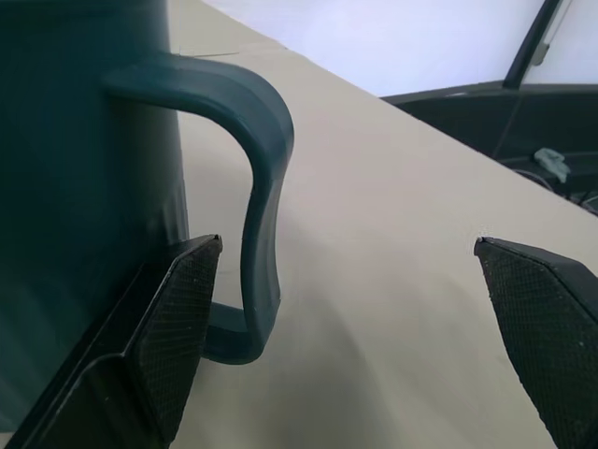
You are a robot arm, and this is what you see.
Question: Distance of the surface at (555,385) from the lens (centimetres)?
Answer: That's 6.7 centimetres.

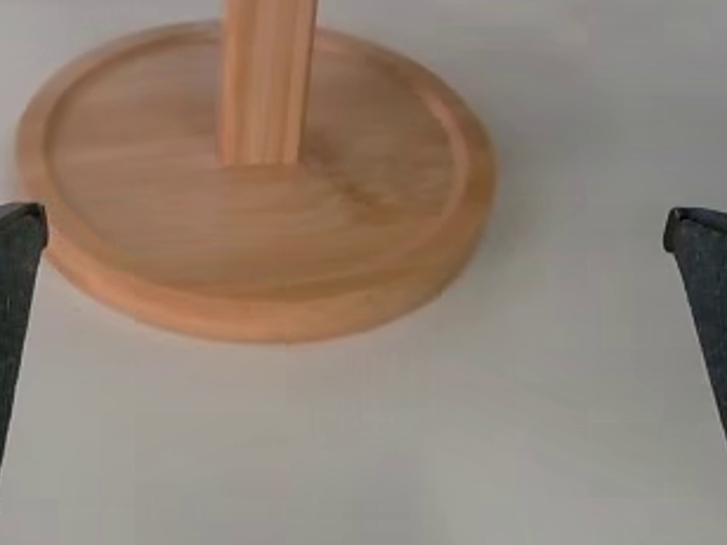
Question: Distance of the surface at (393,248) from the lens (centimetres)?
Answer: That's 23.0 centimetres.

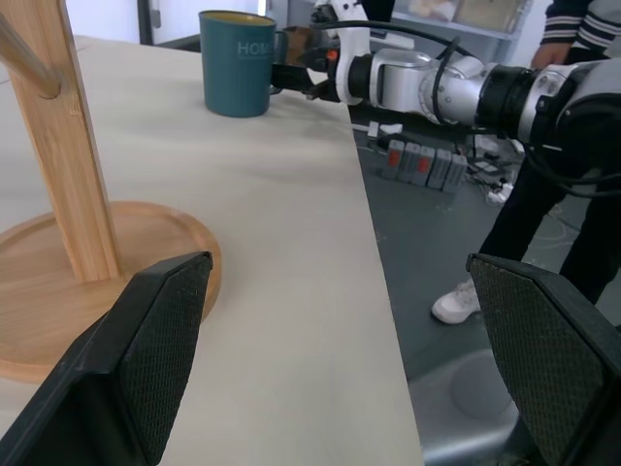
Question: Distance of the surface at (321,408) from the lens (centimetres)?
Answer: That's 17.9 centimetres.

